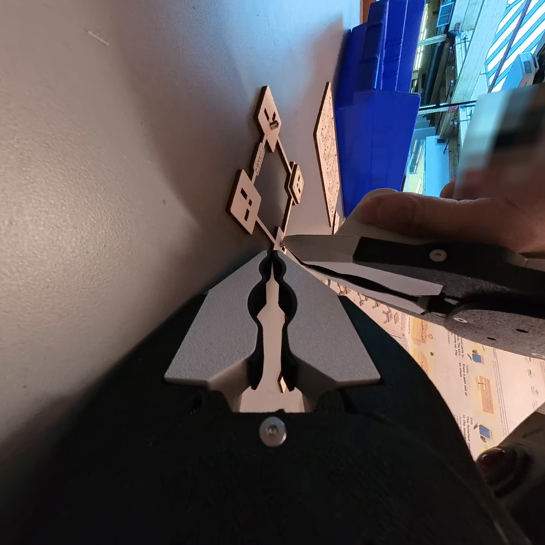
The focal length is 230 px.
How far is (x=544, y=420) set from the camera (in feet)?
0.32

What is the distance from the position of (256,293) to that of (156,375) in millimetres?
48

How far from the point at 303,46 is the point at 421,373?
0.795 ft

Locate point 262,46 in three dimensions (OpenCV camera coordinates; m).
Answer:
(-0.005, -0.127, 0.128)

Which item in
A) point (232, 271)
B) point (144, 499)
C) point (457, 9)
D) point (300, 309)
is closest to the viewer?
point (144, 499)

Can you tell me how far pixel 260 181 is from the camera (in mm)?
141

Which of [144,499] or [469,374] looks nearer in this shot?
[144,499]

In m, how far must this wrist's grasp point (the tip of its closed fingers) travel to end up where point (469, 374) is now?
0.50

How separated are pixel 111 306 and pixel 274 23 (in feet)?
0.59

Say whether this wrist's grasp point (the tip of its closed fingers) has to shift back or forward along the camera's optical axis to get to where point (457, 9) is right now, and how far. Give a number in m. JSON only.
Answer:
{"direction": "forward", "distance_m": 4.390}

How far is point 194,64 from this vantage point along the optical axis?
0.09 m

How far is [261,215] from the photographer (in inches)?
5.83

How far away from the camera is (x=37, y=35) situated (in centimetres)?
4.7

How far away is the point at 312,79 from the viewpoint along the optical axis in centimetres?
21.6

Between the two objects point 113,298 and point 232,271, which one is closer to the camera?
point 113,298

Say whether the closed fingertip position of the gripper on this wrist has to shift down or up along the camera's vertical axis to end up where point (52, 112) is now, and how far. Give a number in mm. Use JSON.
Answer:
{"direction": "up", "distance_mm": 21}

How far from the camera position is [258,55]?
125mm

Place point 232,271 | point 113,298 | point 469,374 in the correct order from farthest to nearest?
1. point 469,374
2. point 232,271
3. point 113,298

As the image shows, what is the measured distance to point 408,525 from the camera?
38 millimetres

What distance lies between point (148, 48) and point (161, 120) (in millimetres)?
18

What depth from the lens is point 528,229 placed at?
0.283 ft

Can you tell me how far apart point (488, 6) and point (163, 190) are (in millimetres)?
7736

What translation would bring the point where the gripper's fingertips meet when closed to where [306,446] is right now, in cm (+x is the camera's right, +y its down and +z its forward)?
(0.7, 5.0, -10.5)

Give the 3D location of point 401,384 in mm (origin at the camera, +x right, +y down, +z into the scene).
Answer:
(35, 31, 63)

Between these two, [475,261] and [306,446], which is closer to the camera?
[306,446]

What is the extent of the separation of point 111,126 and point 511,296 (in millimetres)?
143

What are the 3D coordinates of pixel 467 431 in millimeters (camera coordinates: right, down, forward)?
(327, 267, 383)
